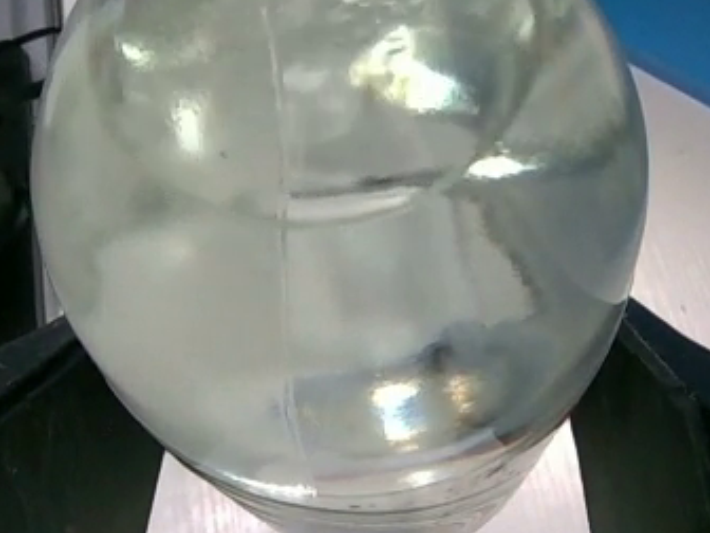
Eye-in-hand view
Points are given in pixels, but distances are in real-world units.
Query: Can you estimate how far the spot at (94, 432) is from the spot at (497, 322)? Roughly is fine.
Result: About 6 cm.
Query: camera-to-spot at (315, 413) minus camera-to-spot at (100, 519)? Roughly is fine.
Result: About -3 cm.
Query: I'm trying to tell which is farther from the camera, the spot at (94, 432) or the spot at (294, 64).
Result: The spot at (94, 432).
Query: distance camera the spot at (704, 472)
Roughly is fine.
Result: About 8 cm.
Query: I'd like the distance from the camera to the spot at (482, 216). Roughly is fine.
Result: About 7 cm.
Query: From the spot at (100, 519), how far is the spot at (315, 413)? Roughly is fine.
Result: About 5 cm.
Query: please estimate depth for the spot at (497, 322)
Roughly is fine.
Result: About 8 cm.
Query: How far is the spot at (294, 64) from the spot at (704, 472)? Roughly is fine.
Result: About 5 cm.
